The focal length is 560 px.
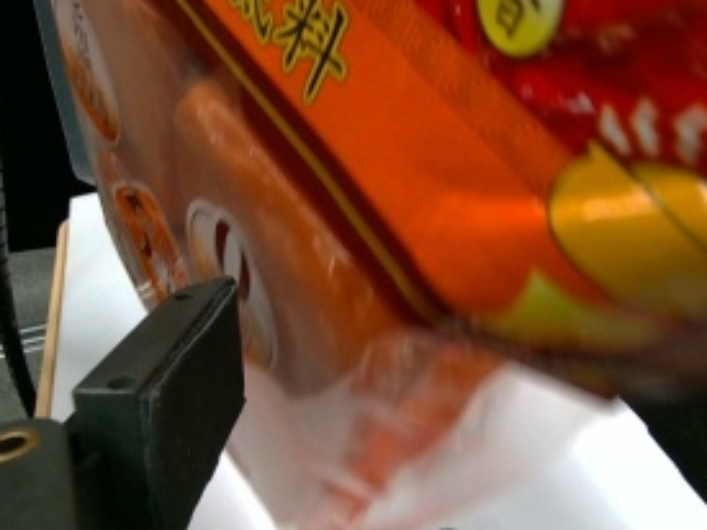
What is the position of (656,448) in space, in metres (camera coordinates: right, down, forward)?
(0.150, 0.091, 0.265)

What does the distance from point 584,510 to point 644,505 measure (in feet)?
0.091

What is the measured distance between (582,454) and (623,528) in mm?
39

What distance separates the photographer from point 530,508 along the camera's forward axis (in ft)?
0.803

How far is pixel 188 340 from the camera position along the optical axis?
0.267 ft

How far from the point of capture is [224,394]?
0.095 metres

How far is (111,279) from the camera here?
388 mm

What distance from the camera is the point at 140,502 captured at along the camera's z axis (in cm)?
7.2

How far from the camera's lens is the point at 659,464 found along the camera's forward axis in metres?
0.258

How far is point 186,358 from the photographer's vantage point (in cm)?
7.9

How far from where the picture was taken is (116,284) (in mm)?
383

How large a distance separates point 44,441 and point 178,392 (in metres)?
0.016

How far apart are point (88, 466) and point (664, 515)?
0.255 meters

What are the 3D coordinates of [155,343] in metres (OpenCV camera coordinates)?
(-0.028, 0.011, 0.080)

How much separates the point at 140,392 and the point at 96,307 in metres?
0.329

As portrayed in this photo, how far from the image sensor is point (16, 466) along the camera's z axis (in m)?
0.062

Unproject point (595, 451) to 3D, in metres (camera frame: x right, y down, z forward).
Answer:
(0.119, 0.092, 0.266)
